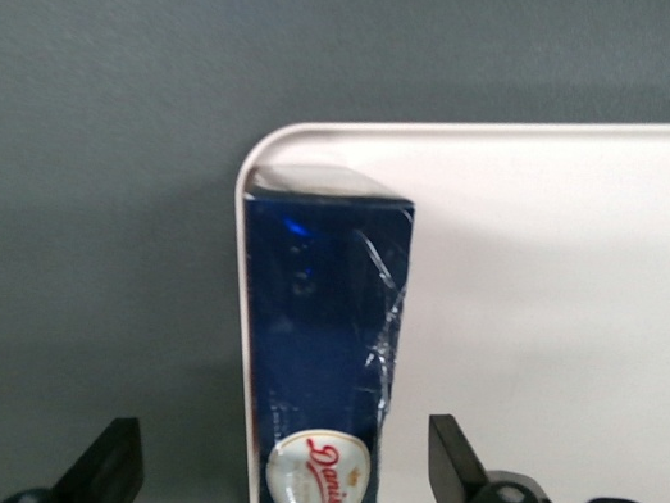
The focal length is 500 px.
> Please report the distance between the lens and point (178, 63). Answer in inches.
6 in
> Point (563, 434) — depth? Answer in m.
0.20 m
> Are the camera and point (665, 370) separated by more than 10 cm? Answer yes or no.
yes
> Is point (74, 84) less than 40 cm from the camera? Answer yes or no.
yes
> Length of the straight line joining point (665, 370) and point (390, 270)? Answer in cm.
13 cm
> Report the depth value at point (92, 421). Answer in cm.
19 cm
